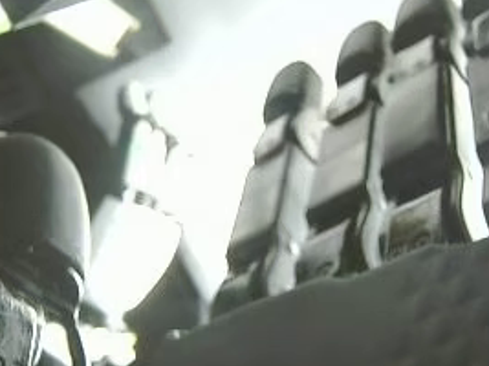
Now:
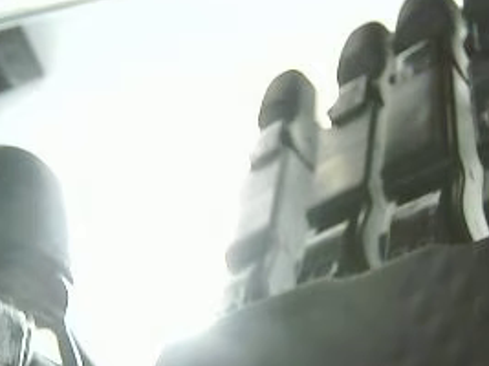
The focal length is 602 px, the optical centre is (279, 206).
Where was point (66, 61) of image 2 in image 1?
[195, 27]
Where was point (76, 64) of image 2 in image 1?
[199, 31]
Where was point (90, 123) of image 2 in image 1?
[216, 93]
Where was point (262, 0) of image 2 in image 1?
out of view
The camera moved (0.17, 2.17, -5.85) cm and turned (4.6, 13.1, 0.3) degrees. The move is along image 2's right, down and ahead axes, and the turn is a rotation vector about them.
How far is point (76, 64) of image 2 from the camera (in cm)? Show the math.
Match in image 1: (199, 31)
Lens distortion: small
With the camera's turn undone = (199, 31) rotated by (-4.6, -13.1, -0.3) degrees = (54, 75)
Disparity in x = 54 - 76 = -22 px
Pixels from centre = 54 - 279 = -225 px
Depth = (focal length · move right - pixels from centre · move ahead) / disparity = (602 · 0.17 - (-225) · (-5.85)) / (-22) = (102.34 - 1316.25) / (-22) = -1213.91 / (-22) = 55.2 cm
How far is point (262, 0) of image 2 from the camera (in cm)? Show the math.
Match in image 1: out of view, so can't triangulate
Estimated depth ≈ 47.3 cm
